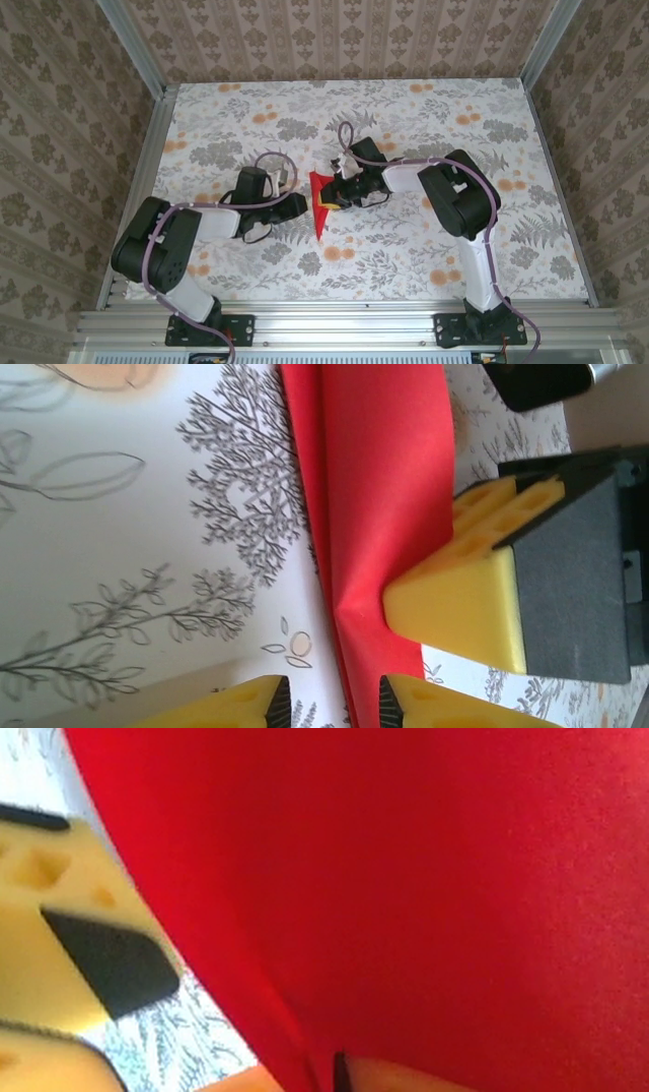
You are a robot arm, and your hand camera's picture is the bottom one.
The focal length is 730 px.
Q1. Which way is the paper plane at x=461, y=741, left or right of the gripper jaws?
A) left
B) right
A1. B)

